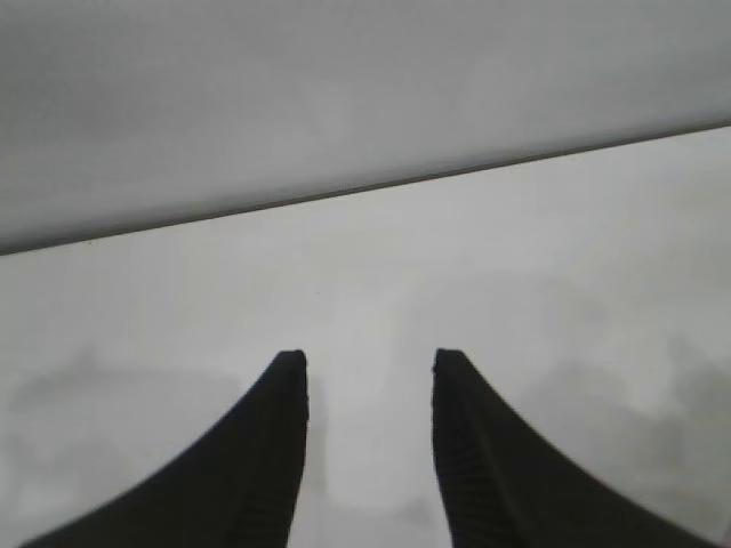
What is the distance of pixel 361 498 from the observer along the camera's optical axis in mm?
239

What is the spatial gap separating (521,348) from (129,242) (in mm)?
184

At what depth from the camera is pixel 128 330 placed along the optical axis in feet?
0.80

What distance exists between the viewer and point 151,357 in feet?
0.79

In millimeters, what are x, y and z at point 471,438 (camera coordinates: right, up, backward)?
(15, -28, -90)

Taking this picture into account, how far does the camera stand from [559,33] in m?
0.26

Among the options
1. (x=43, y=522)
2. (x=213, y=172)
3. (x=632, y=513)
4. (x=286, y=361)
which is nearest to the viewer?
(x=632, y=513)

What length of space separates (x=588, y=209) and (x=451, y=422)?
244 millimetres

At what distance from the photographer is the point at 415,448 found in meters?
0.25

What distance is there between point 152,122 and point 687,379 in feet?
0.88

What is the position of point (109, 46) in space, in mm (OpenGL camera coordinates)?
(-84, 68, -190)

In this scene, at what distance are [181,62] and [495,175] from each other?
17.2cm

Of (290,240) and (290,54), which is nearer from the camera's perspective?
(290,54)

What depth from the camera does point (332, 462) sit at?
0.24m

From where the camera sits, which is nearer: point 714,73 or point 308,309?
point 308,309

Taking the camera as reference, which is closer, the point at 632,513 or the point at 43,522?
the point at 632,513

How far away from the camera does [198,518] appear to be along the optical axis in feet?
0.21

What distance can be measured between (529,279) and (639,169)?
10.5 cm

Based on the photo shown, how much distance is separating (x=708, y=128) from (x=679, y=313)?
0.464ft

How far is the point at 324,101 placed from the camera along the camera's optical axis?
0.25m

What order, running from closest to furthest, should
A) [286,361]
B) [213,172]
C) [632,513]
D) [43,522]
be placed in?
1. [632,513]
2. [286,361]
3. [43,522]
4. [213,172]

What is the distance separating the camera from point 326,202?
28.6cm

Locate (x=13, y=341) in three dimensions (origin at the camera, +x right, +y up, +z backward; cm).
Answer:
(-14.1, -3.3, -23.3)
